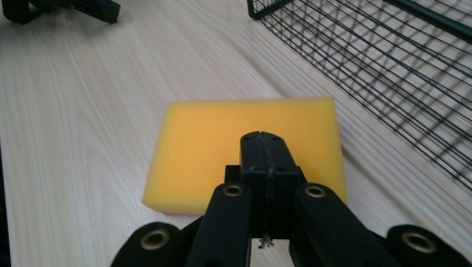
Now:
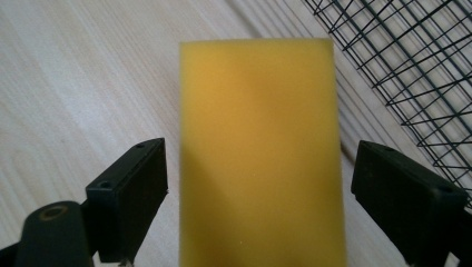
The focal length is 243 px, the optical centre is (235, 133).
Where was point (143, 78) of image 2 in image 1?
hidden
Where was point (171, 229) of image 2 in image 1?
out of view
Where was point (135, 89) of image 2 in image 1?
hidden
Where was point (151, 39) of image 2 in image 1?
hidden
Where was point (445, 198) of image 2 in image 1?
on the gripper
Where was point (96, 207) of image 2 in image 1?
on the gripper
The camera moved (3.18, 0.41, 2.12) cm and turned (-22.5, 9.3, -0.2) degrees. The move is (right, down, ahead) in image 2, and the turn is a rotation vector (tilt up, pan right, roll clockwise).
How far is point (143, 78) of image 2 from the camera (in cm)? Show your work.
Match in image 1: hidden, so can't triangulate
Depth by eye ≈ 13.7 cm
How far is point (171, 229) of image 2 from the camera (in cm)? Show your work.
Match in image 1: out of view, so can't triangulate
Depth by eye ≈ 12.7 cm
